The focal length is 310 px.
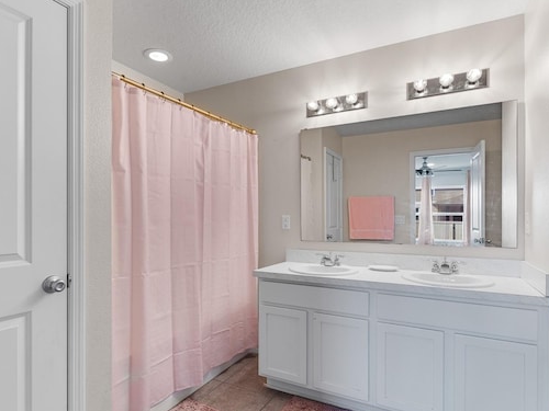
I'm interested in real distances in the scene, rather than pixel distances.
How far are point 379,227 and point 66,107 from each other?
204 cm

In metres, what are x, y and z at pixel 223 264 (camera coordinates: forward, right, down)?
(2.36, -0.39, 0.46)

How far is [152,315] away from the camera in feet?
5.69

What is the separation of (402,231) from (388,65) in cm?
124

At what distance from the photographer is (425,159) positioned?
2235mm

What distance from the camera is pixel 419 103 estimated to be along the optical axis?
2.25 metres

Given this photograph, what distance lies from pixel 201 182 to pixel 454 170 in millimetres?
1731

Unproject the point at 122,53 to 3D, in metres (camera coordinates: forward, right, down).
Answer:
(2.36, -1.16, -1.16)

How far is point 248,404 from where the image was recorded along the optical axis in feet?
6.43

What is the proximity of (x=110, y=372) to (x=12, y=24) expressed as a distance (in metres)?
1.30

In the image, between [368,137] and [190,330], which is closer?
[190,330]

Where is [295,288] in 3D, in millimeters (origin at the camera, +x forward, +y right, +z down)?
(2001, 137, 542)

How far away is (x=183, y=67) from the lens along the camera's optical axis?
103 inches

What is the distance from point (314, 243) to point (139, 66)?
2073 mm

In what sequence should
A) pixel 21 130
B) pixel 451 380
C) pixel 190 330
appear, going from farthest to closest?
1. pixel 190 330
2. pixel 451 380
3. pixel 21 130

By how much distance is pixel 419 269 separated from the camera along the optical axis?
2.18 meters

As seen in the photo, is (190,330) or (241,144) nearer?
(190,330)

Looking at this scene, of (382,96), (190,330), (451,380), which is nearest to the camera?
(451,380)

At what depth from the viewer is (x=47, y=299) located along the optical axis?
1.03 metres

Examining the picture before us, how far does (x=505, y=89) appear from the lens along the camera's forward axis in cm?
203

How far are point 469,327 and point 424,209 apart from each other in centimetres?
87

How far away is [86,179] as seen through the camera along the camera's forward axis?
1160 millimetres
